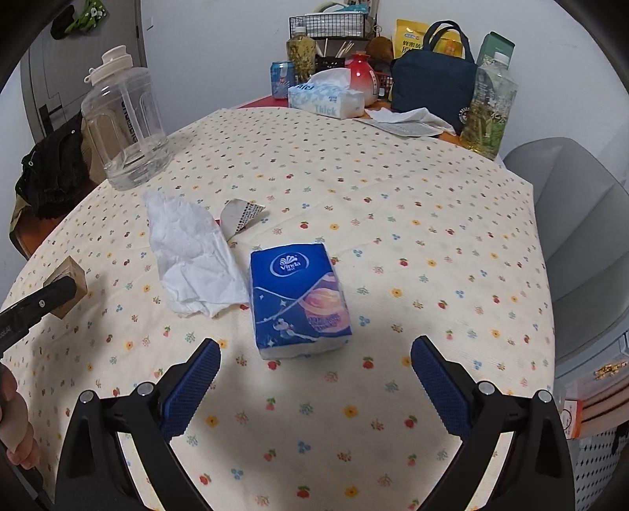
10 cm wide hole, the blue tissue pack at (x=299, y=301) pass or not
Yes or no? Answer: yes
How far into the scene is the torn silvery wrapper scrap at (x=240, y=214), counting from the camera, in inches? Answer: 7.5 in
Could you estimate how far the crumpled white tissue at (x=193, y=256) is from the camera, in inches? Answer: 5.3 in
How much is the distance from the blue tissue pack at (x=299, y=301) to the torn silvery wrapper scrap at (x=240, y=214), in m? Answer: 0.098 m
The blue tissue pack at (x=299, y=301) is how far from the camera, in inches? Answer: 5.4 in
